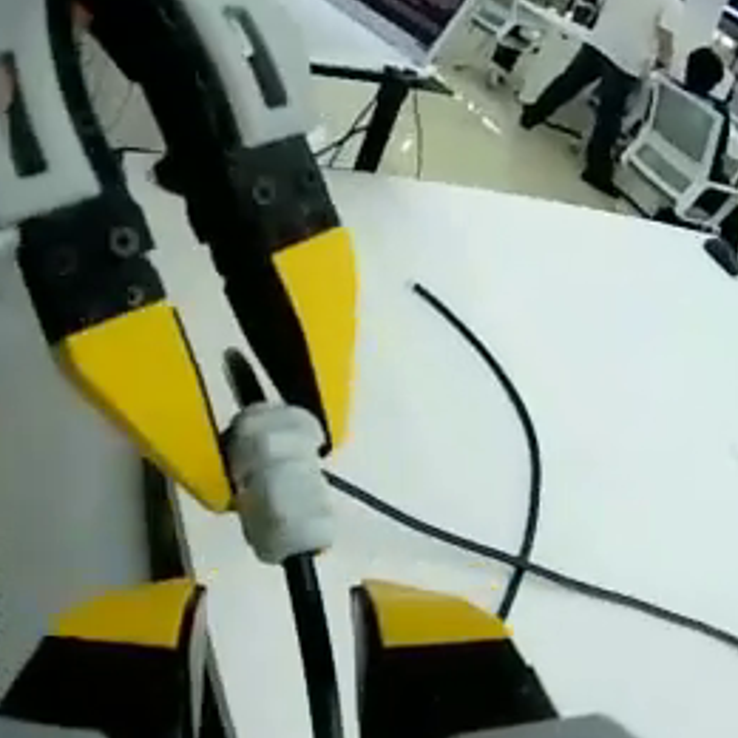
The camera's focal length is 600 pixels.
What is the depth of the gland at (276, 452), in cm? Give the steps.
Real size ≈ 1.9 cm
Endpoints: (226, 461), (321, 446)
Apparent size = √((321 − 226)² + (461 − 446)²) = 96 px
Distance = focal length × real size ÷ apparent size = 600 × 1.9 ÷ 96 = 11.9 cm
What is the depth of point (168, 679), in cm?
7.5
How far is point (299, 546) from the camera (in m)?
0.108
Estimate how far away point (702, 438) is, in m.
0.501
